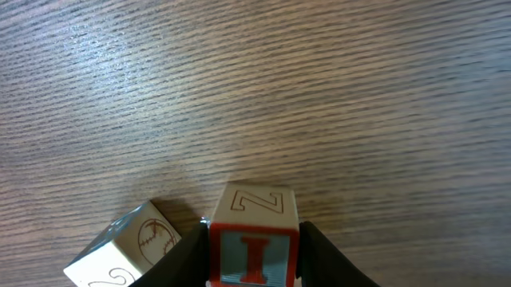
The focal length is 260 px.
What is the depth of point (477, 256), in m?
0.114
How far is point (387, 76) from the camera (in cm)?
9.5
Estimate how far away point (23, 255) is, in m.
0.141
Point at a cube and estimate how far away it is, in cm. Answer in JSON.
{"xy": [254, 231], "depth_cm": 8.2}
